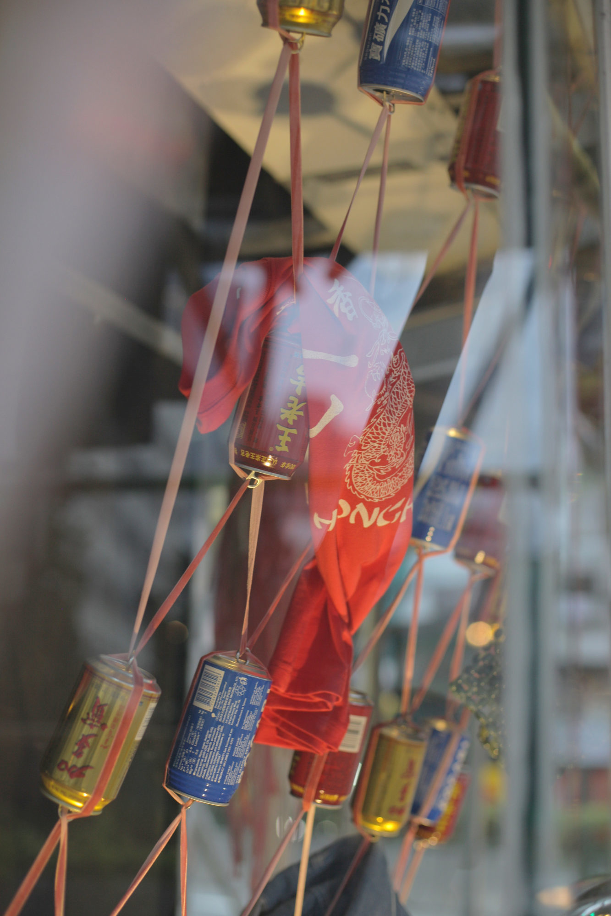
The longest side of the can lid at column 123, row 673 is approximately 61 mm.
Along its longest axis, the dark red can at column 273, row 411 measures 112 mm.
The breadth of the dark red can at column 273, row 411 is about 55 mm.
The blue can with barcode at column 217, row 727 measures 58 mm across.
